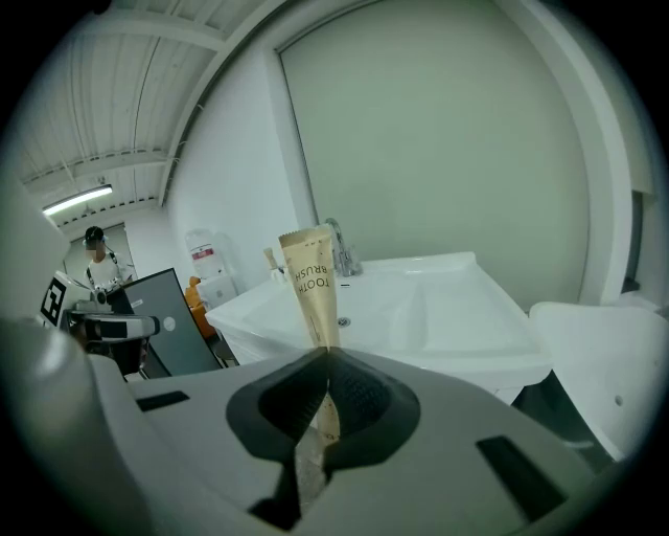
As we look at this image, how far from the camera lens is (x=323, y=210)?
857 mm

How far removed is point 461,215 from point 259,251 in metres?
1.144

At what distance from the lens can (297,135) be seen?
0.761 metres

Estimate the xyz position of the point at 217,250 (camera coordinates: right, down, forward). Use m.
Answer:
(-1.056, -0.151, 1.247)

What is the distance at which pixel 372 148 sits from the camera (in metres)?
0.631

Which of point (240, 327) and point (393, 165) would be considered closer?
point (240, 327)

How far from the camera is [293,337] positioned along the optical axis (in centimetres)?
34.1

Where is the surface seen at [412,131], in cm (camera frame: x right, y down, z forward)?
(34.7, -60.2, 52.8)

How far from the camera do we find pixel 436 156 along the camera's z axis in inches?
20.66

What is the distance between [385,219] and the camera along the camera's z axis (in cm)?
72.2

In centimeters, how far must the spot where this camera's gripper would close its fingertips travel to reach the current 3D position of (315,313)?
2.2

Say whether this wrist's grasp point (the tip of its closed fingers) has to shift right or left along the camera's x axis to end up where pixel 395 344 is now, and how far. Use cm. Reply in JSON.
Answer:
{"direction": "right", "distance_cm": 18.9}

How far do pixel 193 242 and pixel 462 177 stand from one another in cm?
185.4

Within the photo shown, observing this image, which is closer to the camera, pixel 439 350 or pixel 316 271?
pixel 316 271

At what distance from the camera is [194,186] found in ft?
4.029

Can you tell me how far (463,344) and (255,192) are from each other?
1.115 metres

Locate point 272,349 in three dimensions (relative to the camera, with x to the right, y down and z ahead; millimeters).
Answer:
(-152, 202, 349)

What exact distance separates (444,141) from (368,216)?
0.493 meters

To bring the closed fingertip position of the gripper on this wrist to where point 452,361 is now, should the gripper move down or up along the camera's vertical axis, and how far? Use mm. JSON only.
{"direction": "down", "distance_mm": 91}

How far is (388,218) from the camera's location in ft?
2.342

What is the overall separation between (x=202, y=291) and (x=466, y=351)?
5.355 ft

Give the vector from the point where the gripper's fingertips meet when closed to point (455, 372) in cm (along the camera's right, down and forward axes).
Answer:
(18.5, 10.1, 6.5)

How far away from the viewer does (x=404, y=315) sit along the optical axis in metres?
0.508

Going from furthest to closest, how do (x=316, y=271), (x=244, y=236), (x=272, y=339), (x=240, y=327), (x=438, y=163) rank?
(x=244, y=236)
(x=438, y=163)
(x=240, y=327)
(x=272, y=339)
(x=316, y=271)

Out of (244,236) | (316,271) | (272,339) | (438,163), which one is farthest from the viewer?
(244,236)

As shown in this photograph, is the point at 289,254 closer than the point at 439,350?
Yes

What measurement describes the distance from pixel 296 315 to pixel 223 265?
1062 millimetres
